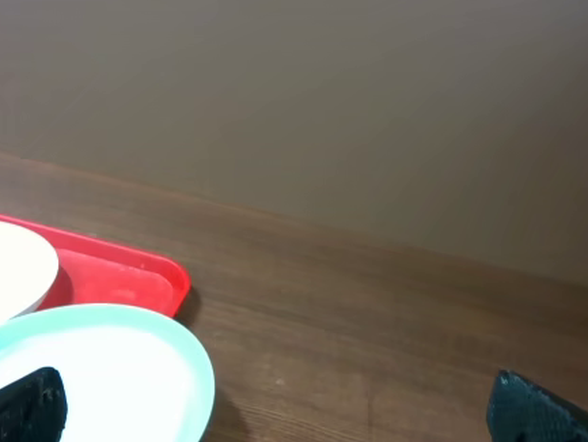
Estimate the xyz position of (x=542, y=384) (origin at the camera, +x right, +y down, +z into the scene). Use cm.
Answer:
(23.5, 15.5, 42.1)

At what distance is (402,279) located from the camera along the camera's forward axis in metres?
0.547

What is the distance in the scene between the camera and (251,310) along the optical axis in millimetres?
421

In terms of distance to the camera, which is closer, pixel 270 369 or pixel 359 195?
pixel 270 369

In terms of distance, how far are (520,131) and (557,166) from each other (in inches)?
2.62

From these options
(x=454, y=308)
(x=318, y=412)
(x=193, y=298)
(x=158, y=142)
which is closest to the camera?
(x=318, y=412)

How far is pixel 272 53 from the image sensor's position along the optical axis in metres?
0.534

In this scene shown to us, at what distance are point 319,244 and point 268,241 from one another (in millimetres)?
71

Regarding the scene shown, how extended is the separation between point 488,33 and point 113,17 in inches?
17.39

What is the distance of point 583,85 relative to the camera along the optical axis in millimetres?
507

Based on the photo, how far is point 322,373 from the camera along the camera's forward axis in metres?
0.366

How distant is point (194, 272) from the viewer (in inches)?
17.93

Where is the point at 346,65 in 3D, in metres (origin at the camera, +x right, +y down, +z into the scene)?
(0.063, -0.184, 0.530)

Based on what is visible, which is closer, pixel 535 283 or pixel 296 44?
pixel 296 44

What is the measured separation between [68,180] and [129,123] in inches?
4.47

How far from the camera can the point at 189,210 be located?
0.588m

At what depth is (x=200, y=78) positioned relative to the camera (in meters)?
0.556

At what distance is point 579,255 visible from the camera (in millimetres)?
599

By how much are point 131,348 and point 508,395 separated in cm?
29.0

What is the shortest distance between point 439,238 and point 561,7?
0.297 metres

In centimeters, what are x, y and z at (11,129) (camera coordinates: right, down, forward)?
(-40.7, -13.1, 61.6)

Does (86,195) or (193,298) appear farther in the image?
(86,195)

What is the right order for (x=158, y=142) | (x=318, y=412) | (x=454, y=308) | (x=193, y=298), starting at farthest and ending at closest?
(x=158, y=142), (x=454, y=308), (x=193, y=298), (x=318, y=412)
